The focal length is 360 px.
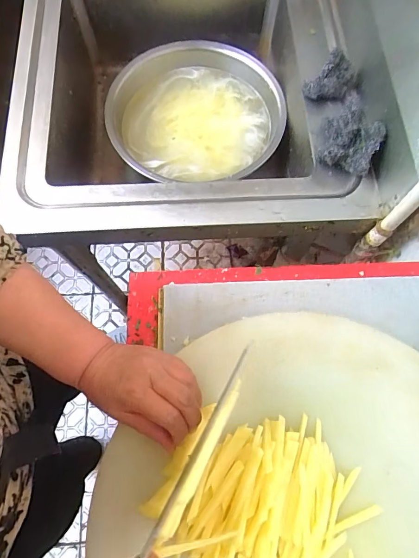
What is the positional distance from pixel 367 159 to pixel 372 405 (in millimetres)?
342

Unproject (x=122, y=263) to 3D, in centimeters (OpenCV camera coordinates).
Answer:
(-31.5, -5.8, 132.2)

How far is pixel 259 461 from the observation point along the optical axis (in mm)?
339

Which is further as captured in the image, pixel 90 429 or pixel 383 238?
pixel 90 429

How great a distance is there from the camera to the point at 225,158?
0.76 meters

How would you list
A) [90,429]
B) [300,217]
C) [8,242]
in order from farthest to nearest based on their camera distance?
[90,429]
[300,217]
[8,242]

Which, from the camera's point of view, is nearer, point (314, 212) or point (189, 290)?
point (189, 290)

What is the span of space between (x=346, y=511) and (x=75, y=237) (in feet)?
1.55

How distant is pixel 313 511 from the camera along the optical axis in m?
0.34

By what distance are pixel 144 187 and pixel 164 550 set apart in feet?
1.45

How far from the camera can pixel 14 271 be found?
1.065 ft

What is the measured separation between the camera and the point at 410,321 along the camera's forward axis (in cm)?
43.6

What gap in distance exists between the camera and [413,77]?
489 mm

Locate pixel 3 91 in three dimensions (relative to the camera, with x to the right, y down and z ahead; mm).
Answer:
(-832, -755, 1469)

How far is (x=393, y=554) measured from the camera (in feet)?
1.11

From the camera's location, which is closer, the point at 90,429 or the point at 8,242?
the point at 8,242

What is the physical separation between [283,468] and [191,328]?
0.574 ft

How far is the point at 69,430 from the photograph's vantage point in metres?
1.14

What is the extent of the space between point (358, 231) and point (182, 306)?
0.32m

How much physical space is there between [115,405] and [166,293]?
0.15 meters

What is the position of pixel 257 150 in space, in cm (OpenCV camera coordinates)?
(9.8, -26.4, 74.6)

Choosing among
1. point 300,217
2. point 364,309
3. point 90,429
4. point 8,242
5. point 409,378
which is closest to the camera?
point 8,242

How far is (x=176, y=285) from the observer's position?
448 millimetres
